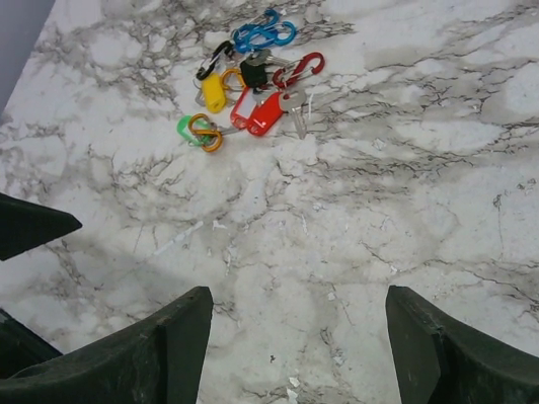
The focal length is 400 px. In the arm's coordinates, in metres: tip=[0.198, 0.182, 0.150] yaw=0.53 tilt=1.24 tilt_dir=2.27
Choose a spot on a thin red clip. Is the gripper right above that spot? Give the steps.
Thin red clip: at (316, 56)
Spot straight below the gripper: (394, 329)
Offset right in the picture ~ -0.050 m
Offset up in the picture ~ 0.244 m
Picture right, in the arm's axes = (cos(yaw), sin(yaw)) = (cos(0.53), sin(0.53)) = (0.863, 0.506)
Picture up, in the arm's axes = (-sin(yaw), cos(yaw)) = (-0.506, 0.863)
Move = offset right * picture right + offset up * picture up = -0.050 * (0.863, 0.506) + 0.244 * (-0.506, 0.863) = (-0.167, 0.185) m
Target = tip + move = (0.198, 0.182) + (-0.167, 0.185) = (0.031, 0.367) m
Length of the move = sqrt((-0.167)**2 + 0.185**2) = 0.249 m
Lined up (within 0.02 m)? 0.249 >= 0.02, so no
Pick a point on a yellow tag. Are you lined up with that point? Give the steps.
Yellow tag: at (212, 88)
Spot straight below the gripper: (394, 329)
Offset right in the picture ~ -0.164 m
Offset up in the picture ~ 0.247 m
Picture right, in the arm's axes = (cos(yaw), sin(yaw)) = (cos(0.53), sin(0.53)) = (0.863, 0.506)
Picture up, in the arm's axes = (-sin(yaw), cos(yaw)) = (-0.506, 0.863)
Move = offset right * picture right + offset up * picture up = -0.164 * (0.863, 0.506) + 0.247 * (-0.506, 0.863) = (-0.267, 0.130) m
Target = tip + move = (0.198, 0.182) + (-0.267, 0.130) = (-0.069, 0.312) m
Length of the move = sqrt((-0.267)**2 + 0.130**2) = 0.297 m
Lined up (within 0.02 m)? 0.297 >= 0.02, so no
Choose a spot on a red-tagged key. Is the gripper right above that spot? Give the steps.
Red-tagged key: at (264, 116)
Spot straight below the gripper: (394, 329)
Offset right in the picture ~ -0.102 m
Offset up in the picture ~ 0.194 m
Picture right, in the arm's axes = (cos(yaw), sin(yaw)) = (cos(0.53), sin(0.53)) = (0.863, 0.506)
Picture up, in the arm's axes = (-sin(yaw), cos(yaw)) = (-0.506, 0.863)
Move = offset right * picture right + offset up * picture up = -0.102 * (0.863, 0.506) + 0.194 * (-0.506, 0.863) = (-0.186, 0.116) m
Target = tip + move = (0.198, 0.182) + (-0.186, 0.116) = (0.012, 0.298) m
Length of the move = sqrt((-0.186)**2 + 0.116**2) = 0.219 m
Lined up (within 0.02 m)? 0.219 >= 0.02, so no
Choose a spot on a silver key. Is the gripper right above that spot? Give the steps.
Silver key: at (291, 101)
Spot straight below the gripper: (394, 329)
Offset right in the picture ~ -0.076 m
Offset up in the picture ~ 0.205 m
Picture right, in the arm's axes = (cos(yaw), sin(yaw)) = (cos(0.53), sin(0.53)) = (0.863, 0.506)
Picture up, in the arm's axes = (-sin(yaw), cos(yaw)) = (-0.506, 0.863)
Move = offset right * picture right + offset up * picture up = -0.076 * (0.863, 0.506) + 0.205 * (-0.506, 0.863) = (-0.169, 0.138) m
Target = tip + move = (0.198, 0.182) + (-0.169, 0.138) = (0.029, 0.320) m
Length of the move = sqrt((-0.169)**2 + 0.138**2) = 0.218 m
Lined up (within 0.02 m)? 0.218 >= 0.02, so no
